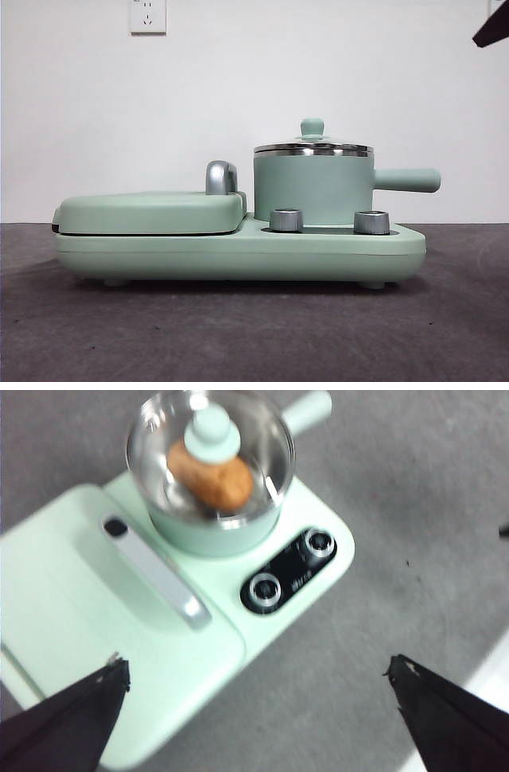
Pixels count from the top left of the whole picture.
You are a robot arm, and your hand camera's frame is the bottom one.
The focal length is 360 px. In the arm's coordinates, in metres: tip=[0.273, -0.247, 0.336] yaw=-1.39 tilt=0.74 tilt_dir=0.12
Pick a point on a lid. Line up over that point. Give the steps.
Lid: at (159, 430)
Where the gripper would land: (247, 710)
Gap right in the picture ≈ -0.087 m
Gap up in the picture ≈ 0.245 m
Picture right, in the arm's axes = (cos(yaw), sin(yaw)) = (cos(-1.39), sin(-1.39)) = (0.180, -0.984)
Picture up, in the arm's axes = (-sin(yaw), cos(yaw)) = (0.984, 0.180)
Move = gap right × picture right + gap up × picture up = -0.087 × (0.180, -0.984) + 0.245 × (0.984, 0.180) = (0.225, 0.130) m
Goal = tip + move = (0.273, -0.247) + (0.225, 0.130) = (0.498, -0.117) m
Length of the move = √(0.225² + 0.130²) = 0.260 m
Lined up before the move (within 0.02 m)? 0.260 ≥ 0.02, so no
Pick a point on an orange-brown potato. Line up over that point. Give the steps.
Orange-brown potato: at (215, 479)
Where the gripper would land: (247, 710)
Gap right in the picture ≈ -0.034 m
Gap up in the picture ≈ 0.196 m
Picture right, in the arm's axes = (cos(yaw), sin(yaw)) = (cos(-1.39), sin(-1.39)) = (0.180, -0.984)
Picture up, in the arm's axes = (-sin(yaw), cos(yaw)) = (0.984, 0.180)
Move = gap right × picture right + gap up × picture up = -0.034 × (0.180, -0.984) + 0.196 × (0.984, 0.180) = (0.187, 0.069) m
Goal = tip + move = (0.273, -0.247) + (0.187, 0.069) = (0.460, -0.178) m
Length of the move = √(0.187² + 0.069²) = 0.199 m
Lined up before the move (within 0.02 m)? 0.199 ≥ 0.02, so no
